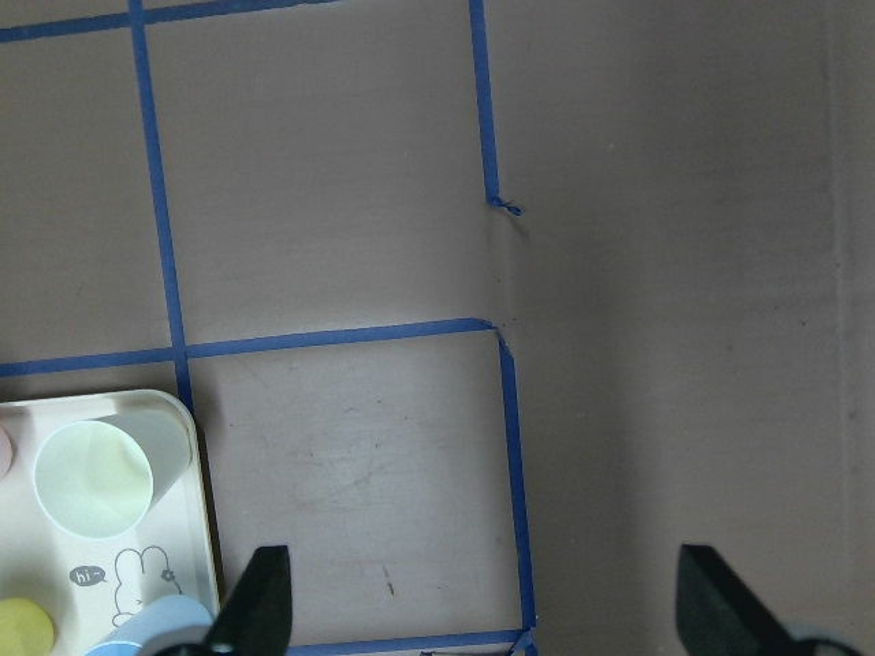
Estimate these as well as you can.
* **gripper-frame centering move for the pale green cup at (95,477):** left: 10.5 inches / down: 3.3 inches
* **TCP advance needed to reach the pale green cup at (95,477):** 11.5 inches
